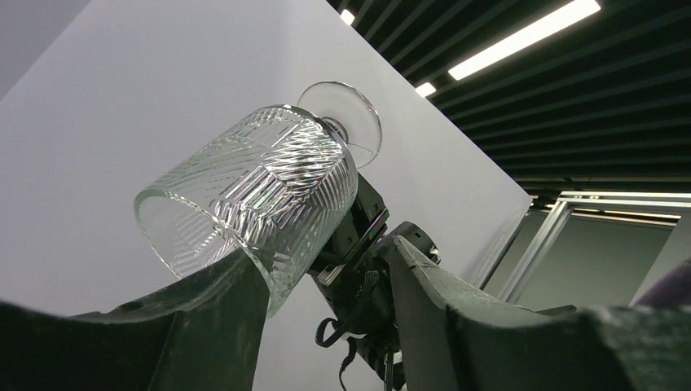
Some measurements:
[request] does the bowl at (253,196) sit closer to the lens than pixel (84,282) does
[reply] Yes.
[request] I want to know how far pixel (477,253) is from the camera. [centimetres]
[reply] Around 90 centimetres.
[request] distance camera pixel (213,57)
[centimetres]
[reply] Estimated at 70 centimetres.
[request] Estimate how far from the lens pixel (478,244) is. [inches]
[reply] The depth is 35 inches.
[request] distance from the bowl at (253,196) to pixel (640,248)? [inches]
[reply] 134 inches or so.
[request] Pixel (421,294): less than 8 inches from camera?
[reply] Yes.
